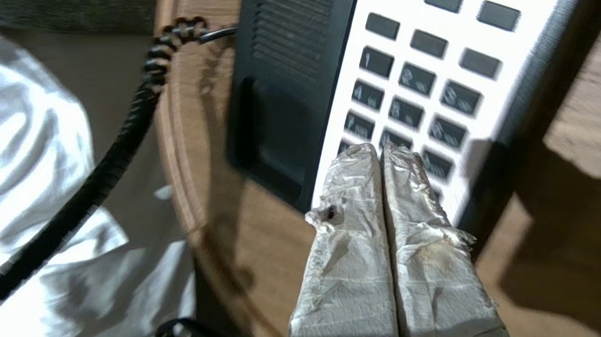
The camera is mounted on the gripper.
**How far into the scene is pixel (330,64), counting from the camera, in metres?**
about 0.197 metres

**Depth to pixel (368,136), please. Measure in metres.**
about 0.195 metres

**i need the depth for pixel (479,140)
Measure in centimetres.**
about 16.4 centimetres

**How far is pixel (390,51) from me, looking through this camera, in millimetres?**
about 178 millimetres

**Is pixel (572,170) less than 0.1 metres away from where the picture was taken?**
no

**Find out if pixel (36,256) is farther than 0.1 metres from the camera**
yes

